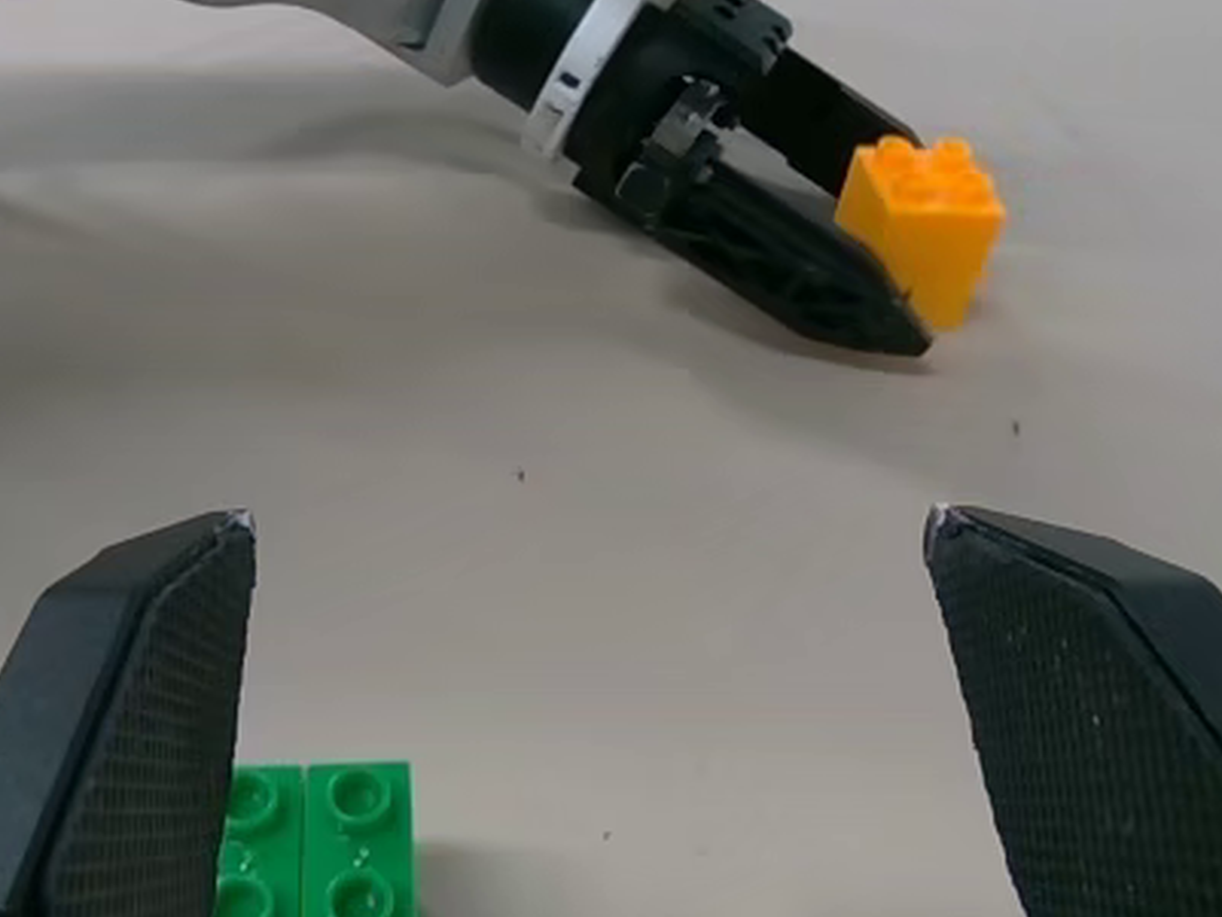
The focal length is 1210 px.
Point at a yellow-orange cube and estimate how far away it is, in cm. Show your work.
Position in the image: (924, 205)
Edges: (871, 147), (981, 273)
Size in pixels = sqrt((981 - 871)^2 + (273 - 147)^2) = 167 px
Actual size ≈ 4.3 cm
Depth = focal length * actual size / size in pixels = 1210 * 4.3 / 167 = 31.2 cm
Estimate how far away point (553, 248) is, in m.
0.334
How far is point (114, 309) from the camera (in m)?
0.304
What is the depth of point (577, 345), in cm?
30.4
